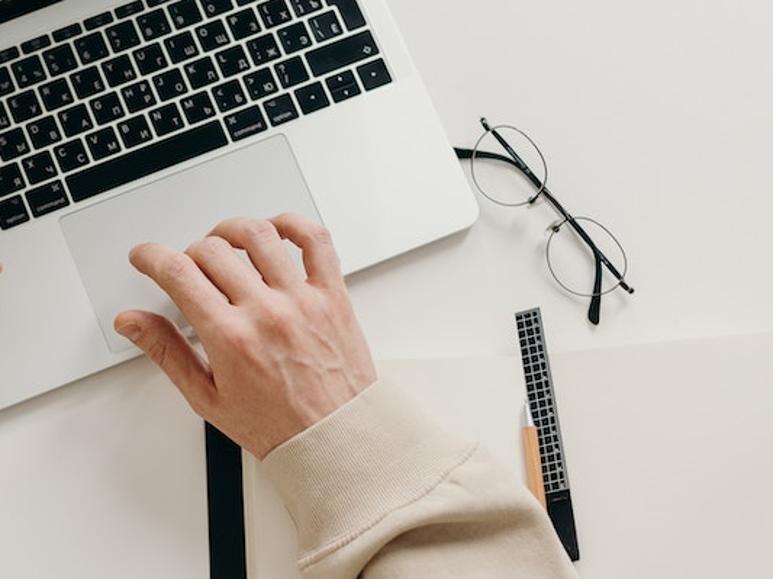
Let me know the depth of the eyeglasses. -> 87.4 centimeters
the depth at the spacebar key at (x=145, y=161)? -> 83.1 centimeters
So how far away from us is point (x=216, y=45) in this picture? -> 83.7 centimeters
What's the 3D distance the spacebar key at (x=145, y=161) to the eyeglasses at (x=532, y=189)? -> 22.8 centimeters
Can you tell how far point (x=406, y=459) is from the camera? -> 77.9 centimeters
